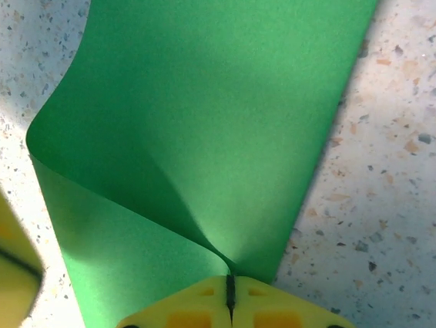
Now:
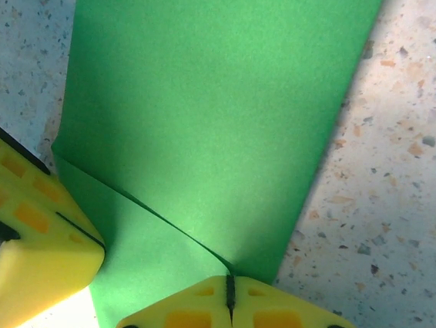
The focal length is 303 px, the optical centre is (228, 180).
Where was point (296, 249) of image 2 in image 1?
[294, 247]
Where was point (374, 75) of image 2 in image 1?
[370, 73]
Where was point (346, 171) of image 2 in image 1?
[343, 169]
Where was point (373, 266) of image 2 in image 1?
[371, 263]
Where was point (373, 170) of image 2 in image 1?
[369, 167]
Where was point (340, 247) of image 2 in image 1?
[337, 244]
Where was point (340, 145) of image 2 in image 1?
[337, 143]
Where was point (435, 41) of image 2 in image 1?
[430, 39]
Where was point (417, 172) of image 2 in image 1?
[414, 169]
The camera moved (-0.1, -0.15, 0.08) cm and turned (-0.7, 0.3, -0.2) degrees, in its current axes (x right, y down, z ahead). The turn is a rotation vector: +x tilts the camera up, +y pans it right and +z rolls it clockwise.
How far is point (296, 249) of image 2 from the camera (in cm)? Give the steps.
In image 1: (294, 247)
Lens distortion: small
Without the rotation = (294, 247) rotated by (0.7, -0.3, 0.2) degrees = (292, 243)
Parallax in y = 243 - 249 = -6 px, too small to triangulate
Estimated depth ≈ 8.8 cm
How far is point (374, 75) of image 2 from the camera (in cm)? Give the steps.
In image 1: (370, 73)
Lens distortion: small
Without the rotation = (370, 73) rotated by (0.7, -0.3, 0.2) degrees = (369, 70)
Parallax in x = 369 - 374 = -5 px, too small to triangulate
Estimated depth ≈ 7.7 cm
